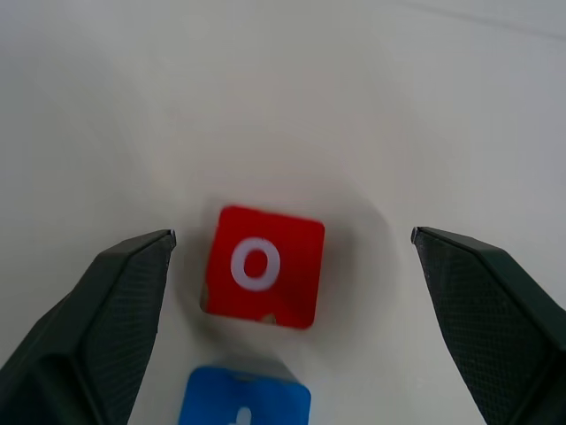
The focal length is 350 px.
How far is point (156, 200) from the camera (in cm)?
11.3
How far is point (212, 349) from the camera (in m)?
0.10
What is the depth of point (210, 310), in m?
0.10
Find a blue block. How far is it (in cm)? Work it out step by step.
Location: (245, 399)
Endpoints: (184, 395), (310, 395)
Span in the image = 310 - 184 = 126 px
Physical span: about 3.3 cm
Depth = focal length * physical span / span in the image = 350 * 3.3 / 126 = 9.2 cm
